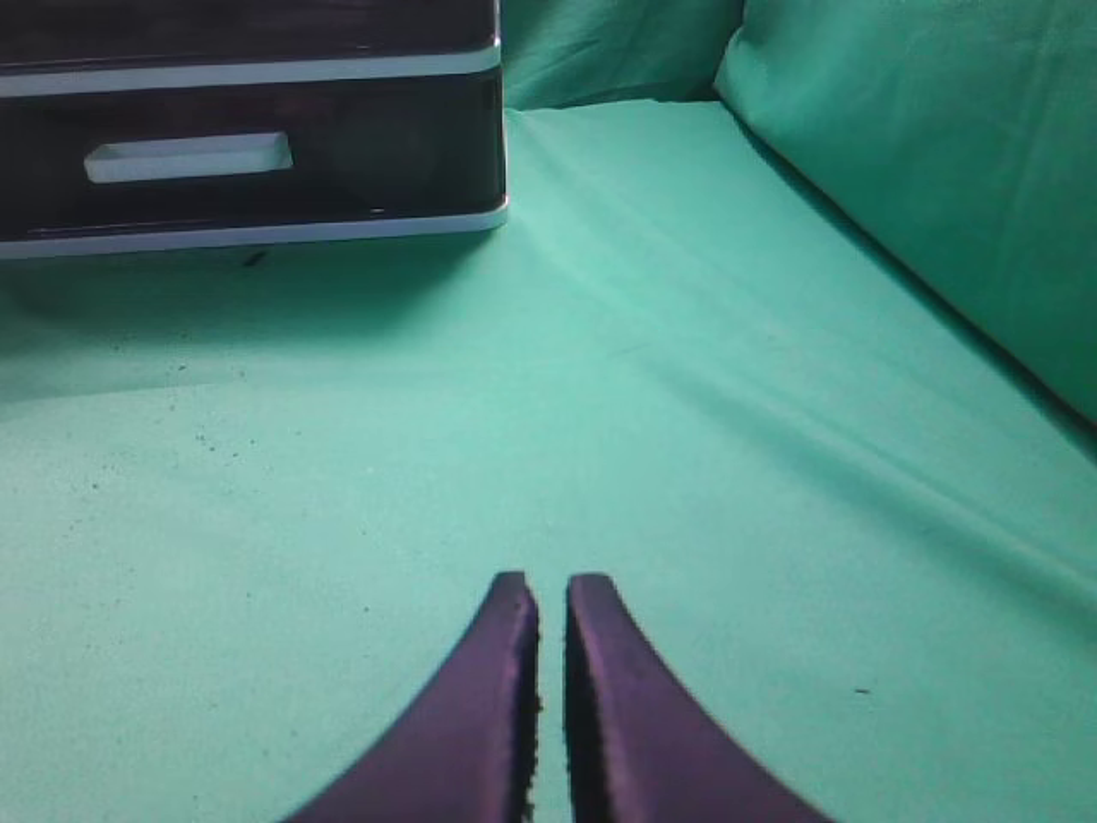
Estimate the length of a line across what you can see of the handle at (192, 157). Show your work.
Real size ~ 8.3 cm
Opposite edges: (84, 165), (289, 151)
Size in pixels = sqrt((289 - 84)**2 + (165 - 151)**2) = 205 px
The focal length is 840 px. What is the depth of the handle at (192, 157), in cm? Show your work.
Depth = focal length * real size / size in pixels = 840 * 8.3 / 205 = 34.0 cm
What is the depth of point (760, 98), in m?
0.493
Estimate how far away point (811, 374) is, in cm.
31.9
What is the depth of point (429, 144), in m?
0.373
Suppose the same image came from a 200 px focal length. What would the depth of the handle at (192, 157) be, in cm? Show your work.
Depth = focal length * real size / size in pixels = 200 * 8.3 / 205 = 8.1 cm
